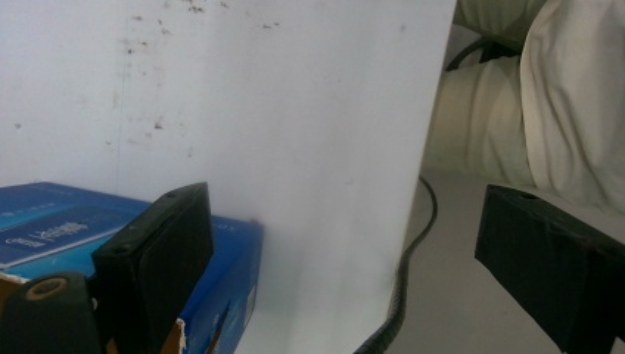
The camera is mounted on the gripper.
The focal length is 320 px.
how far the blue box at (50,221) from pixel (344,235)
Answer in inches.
around 9.6in

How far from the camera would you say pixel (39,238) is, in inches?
around 8.3in

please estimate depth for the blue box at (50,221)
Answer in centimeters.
around 24.0cm

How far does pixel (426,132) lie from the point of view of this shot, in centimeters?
around 29.8cm

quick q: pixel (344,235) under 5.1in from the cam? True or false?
false

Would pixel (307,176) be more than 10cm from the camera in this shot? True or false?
true

